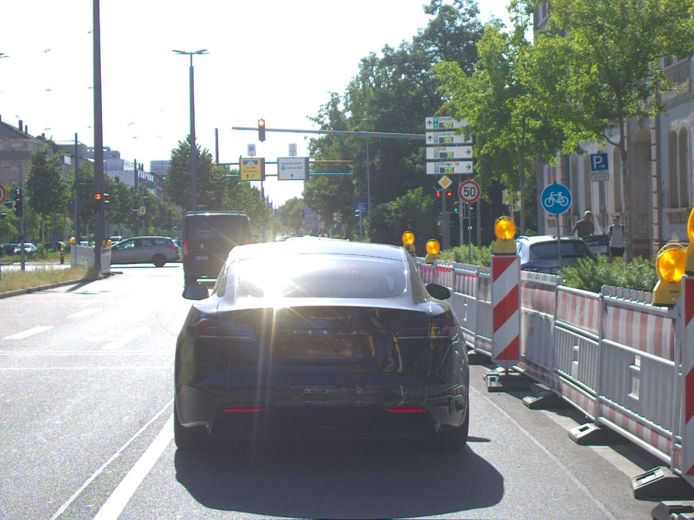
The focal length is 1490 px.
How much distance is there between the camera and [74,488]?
29.0ft

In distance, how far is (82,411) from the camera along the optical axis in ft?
40.6

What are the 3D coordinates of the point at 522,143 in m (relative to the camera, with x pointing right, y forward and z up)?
(4.42, 37.25, 2.91)

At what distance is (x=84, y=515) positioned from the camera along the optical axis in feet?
26.3

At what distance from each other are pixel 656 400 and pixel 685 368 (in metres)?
0.86

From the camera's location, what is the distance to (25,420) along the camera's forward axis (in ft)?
39.3

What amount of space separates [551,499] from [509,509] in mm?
327

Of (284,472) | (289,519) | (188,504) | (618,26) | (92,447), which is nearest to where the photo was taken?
(289,519)

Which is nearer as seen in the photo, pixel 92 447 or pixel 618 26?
pixel 92 447

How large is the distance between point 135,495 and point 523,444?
3278 mm

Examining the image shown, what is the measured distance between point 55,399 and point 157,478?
4380mm

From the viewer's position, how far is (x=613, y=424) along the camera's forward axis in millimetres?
10588

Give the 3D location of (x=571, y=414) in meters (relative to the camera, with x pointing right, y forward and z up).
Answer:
(1.88, 12.46, -1.29)

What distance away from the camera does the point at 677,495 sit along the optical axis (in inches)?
309

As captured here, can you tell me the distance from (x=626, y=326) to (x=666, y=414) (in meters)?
1.26

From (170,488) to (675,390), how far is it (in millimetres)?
3080

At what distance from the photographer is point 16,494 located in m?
8.53

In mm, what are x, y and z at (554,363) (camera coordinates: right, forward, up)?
(1873, 13393, -927)

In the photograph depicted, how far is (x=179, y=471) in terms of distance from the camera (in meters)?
9.53

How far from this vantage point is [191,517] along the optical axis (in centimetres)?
797

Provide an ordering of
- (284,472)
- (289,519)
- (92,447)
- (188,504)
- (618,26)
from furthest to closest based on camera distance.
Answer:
(618,26), (92,447), (284,472), (188,504), (289,519)

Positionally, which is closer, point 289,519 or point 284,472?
point 289,519

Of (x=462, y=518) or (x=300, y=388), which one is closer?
(x=462, y=518)
